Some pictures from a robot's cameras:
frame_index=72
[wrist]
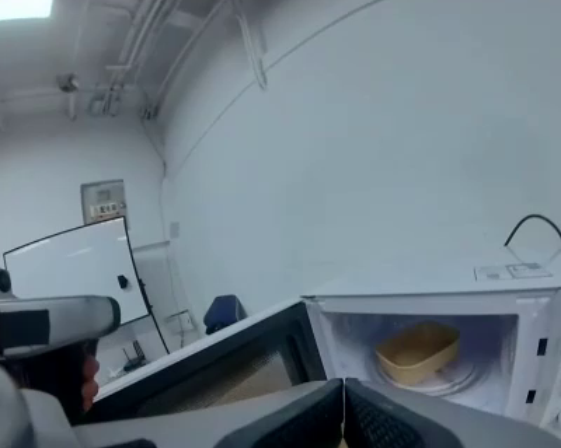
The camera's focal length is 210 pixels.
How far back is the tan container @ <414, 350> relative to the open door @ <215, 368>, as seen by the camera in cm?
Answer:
9.4
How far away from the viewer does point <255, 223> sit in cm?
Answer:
127.6
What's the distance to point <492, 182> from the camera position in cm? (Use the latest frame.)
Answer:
44.8
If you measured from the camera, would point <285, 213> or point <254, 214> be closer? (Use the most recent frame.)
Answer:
point <285, 213>
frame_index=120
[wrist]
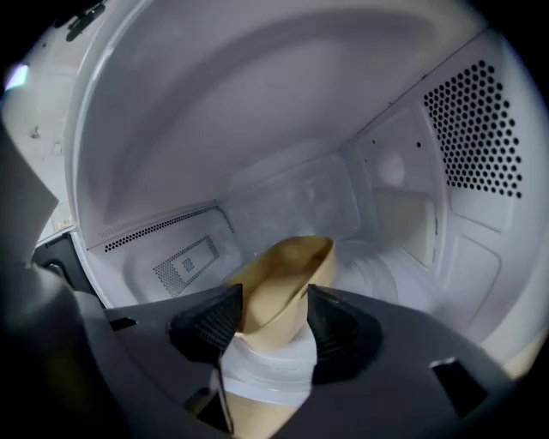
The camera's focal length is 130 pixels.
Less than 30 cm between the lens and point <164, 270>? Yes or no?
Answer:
yes
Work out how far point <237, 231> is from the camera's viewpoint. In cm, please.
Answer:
32.8
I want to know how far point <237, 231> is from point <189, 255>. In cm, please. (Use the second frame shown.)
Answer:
14.0
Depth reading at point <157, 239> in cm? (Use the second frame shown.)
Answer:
15.1
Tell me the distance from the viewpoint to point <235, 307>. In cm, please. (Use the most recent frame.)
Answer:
8.4
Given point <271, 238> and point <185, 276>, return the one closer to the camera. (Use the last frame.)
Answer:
point <185, 276>
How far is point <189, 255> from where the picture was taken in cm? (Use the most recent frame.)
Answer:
20.4
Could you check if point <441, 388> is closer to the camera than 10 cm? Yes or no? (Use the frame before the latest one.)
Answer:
no
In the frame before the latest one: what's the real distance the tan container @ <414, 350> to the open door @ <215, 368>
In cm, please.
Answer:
38.1
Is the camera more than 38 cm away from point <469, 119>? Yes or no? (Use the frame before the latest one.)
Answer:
yes
